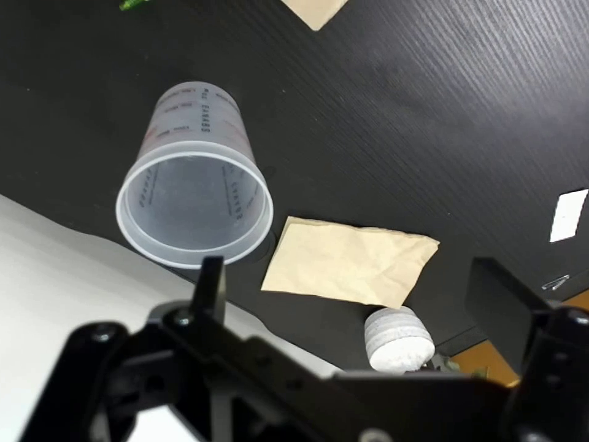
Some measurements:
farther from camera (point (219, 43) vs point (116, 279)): point (116, 279)
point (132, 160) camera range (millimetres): 358
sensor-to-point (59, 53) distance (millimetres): 292
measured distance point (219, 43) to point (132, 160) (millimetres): 120
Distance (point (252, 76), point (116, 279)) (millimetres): 274
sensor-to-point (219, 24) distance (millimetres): 298
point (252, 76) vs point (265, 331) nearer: point (252, 76)
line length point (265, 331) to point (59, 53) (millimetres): 379
